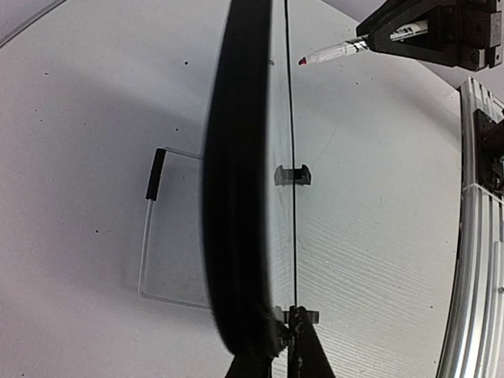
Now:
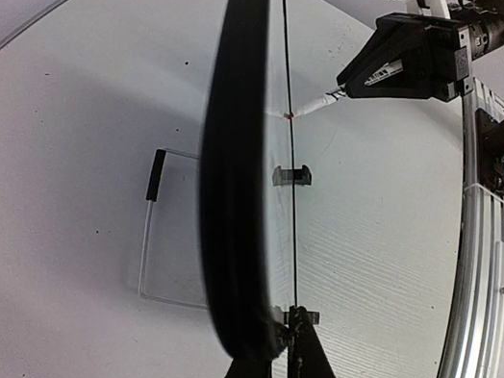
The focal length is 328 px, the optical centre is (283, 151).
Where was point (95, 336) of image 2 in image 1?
[95, 335]
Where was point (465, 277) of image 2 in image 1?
[463, 277]
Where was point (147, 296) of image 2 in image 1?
[147, 295]
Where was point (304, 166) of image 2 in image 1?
[304, 166]
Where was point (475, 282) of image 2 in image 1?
[474, 281]
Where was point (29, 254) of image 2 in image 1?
[28, 253]
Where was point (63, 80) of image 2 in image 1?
[62, 79]
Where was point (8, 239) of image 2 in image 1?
[7, 239]
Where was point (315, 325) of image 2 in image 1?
[315, 324]
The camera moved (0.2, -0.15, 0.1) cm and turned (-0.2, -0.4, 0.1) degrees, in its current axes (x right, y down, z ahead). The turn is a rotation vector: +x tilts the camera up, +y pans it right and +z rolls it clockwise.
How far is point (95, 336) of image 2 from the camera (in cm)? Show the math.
Match in image 1: (95, 335)
Lens distortion: too large to triangulate
Depth by eye: about 22.7 cm
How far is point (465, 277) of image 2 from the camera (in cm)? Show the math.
Match in image 1: (463, 277)
Lens distortion: too large to triangulate
Depth by eye: about 39.0 cm
